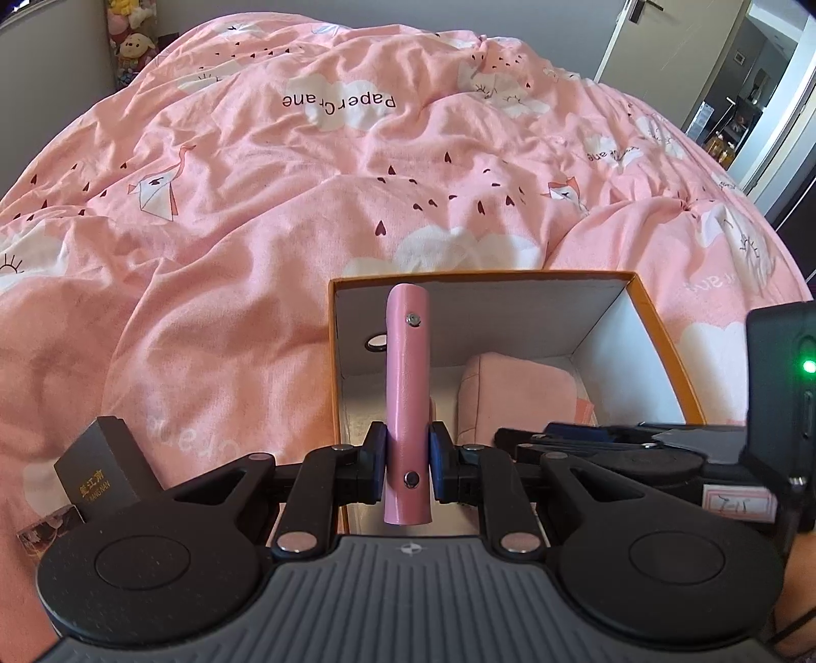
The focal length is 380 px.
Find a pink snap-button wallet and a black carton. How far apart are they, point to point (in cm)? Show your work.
Pink snap-button wallet: at (408, 403), depth ~ 13.7 cm
Black carton: at (101, 469), depth ~ 17.6 cm
Difference across the image ~ 21.0 cm
Depth difference = 17.6 - 13.7 = 3.9 cm
Total distance = sqrt(difference across the image**2 + depth difference**2) = sqrt(21.0**2 + 3.9**2) = 21.4 cm
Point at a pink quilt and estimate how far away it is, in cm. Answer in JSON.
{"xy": [305, 203], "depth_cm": 31.2}
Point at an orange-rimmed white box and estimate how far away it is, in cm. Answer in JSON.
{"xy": [658, 326], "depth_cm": 21.4}
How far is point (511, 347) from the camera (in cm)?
29.0
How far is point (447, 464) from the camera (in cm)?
10.5
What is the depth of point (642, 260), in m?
0.329
